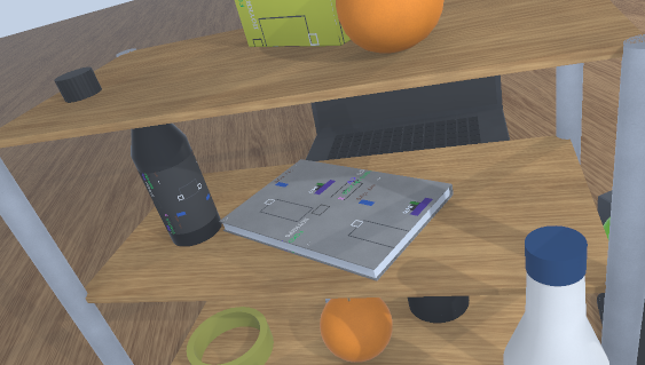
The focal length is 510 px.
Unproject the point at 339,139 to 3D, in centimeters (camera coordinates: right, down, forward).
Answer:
(3.2, -8.3, 97.3)

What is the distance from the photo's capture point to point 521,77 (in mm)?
1050

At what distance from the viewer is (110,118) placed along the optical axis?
34.8 centimetres

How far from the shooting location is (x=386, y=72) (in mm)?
294

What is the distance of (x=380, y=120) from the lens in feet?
3.222

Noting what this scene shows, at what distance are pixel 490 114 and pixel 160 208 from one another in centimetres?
64.6

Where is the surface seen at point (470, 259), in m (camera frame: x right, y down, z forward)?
(0.109, 0.057, 0.372)

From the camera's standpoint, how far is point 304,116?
45.45 inches

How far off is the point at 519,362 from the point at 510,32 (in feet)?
0.640

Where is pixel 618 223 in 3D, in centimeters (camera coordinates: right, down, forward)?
(16.8, 2.4, 28.8)

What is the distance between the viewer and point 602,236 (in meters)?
0.360

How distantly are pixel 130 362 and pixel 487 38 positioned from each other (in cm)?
43.2

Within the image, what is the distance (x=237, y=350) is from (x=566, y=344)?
0.381 meters

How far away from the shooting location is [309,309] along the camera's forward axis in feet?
1.947

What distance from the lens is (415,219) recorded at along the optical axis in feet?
1.350

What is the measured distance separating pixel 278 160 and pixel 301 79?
66.6cm

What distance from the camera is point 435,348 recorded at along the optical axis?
1.643 feet
